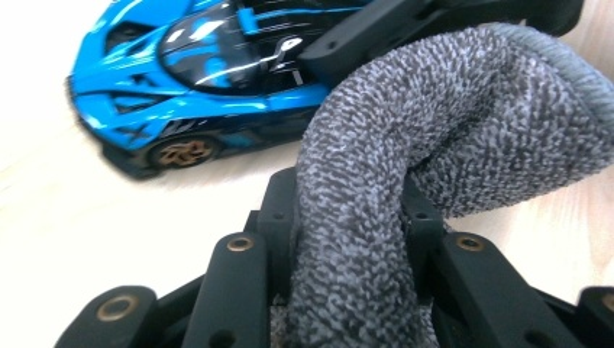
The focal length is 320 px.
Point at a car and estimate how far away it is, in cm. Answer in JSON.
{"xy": [203, 80], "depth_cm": 10.7}
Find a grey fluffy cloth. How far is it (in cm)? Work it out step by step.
Location: (449, 123)
Edges: (289, 319), (555, 41)
Size in pixels = sqrt((555 - 289)**2 + (319 - 41)**2) = 385 px
Physical size ~ 8.8 cm
Depth = focal length * physical size / size in pixels = 320 * 8.8 / 385 = 7.3 cm
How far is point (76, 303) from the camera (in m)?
0.096
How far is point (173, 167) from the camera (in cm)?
11.5
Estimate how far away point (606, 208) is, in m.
0.153
